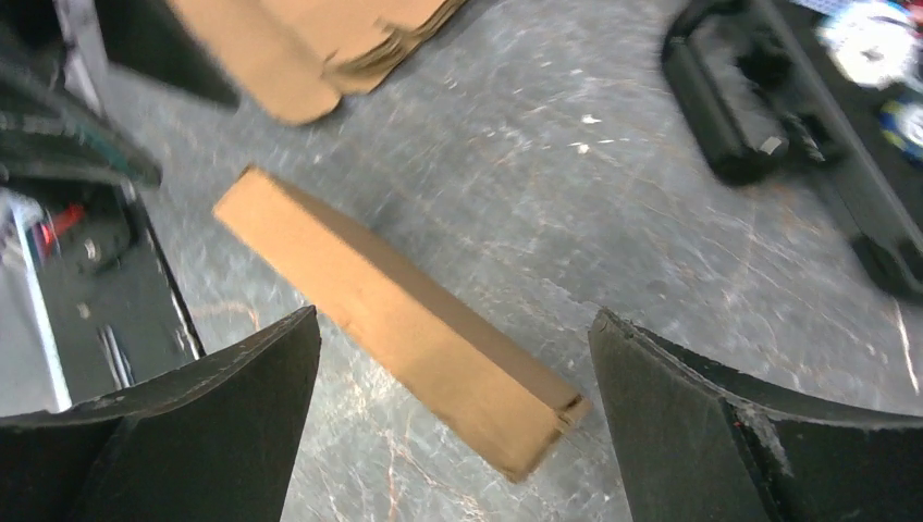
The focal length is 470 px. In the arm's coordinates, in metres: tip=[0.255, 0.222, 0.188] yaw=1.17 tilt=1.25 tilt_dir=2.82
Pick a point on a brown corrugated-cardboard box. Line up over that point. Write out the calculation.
Brown corrugated-cardboard box: pixel (494, 394)
Going straight down, the gripper lands at: (482, 343)
Error right in the image: about 0.006 m
Error up in the image: about -0.021 m
Image right, in the arm's axes = (cos(yaw), sin(yaw)) = (cos(1.17), sin(1.17)) = (0.390, 0.921)
Image up, in the arm's axes = (-sin(yaw), cos(yaw)) = (-0.921, 0.390)
Move = error right * image right + error up * image up = 0.006 * (0.390, 0.921) + (-0.021) * (-0.921, 0.390) = (0.022, -0.003) m
Target = tip + move = (0.255, 0.222) + (0.022, -0.003) = (0.277, 0.219) m
Distance to move = sqrt(0.022^2 + (-0.003)^2) = 0.022 m
Lined up before the move (within 0.02 m)? 0.022 >= 0.02, so no
